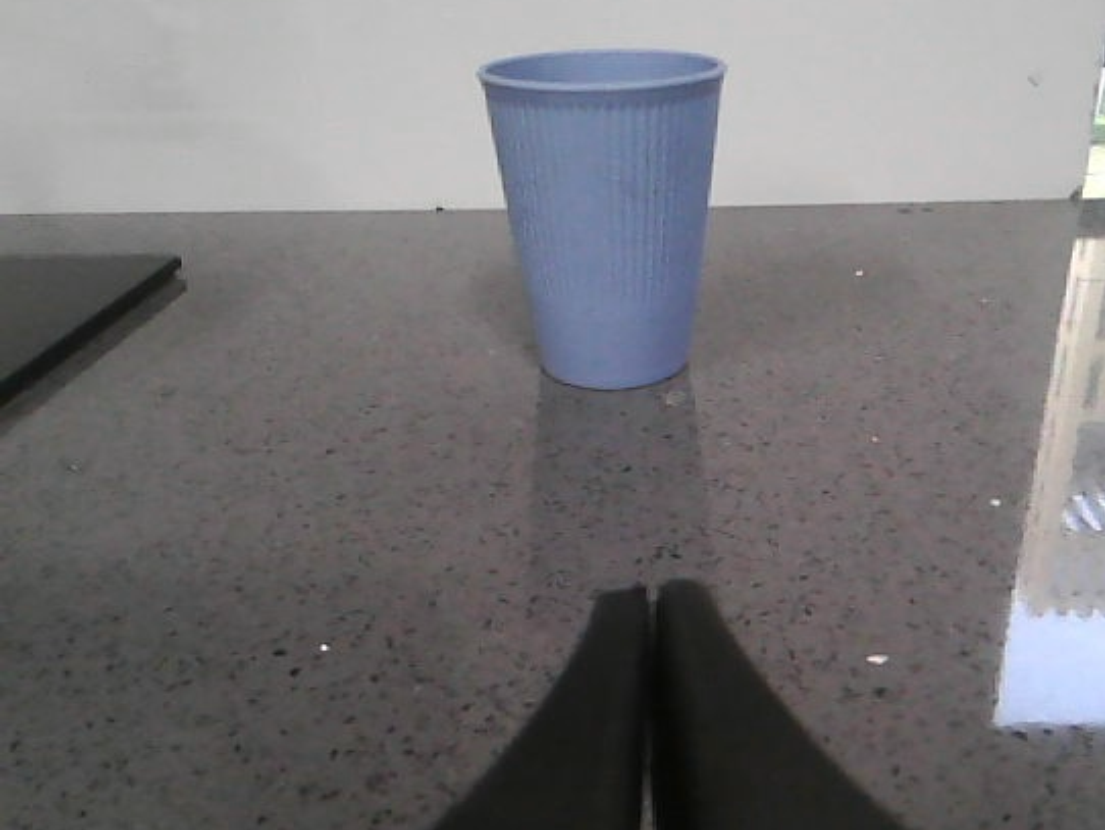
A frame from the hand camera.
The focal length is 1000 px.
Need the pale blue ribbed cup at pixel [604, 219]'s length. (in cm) about 11.9 cm
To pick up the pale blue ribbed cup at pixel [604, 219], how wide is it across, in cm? about 6.6 cm
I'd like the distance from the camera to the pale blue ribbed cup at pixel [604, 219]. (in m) about 0.311 m
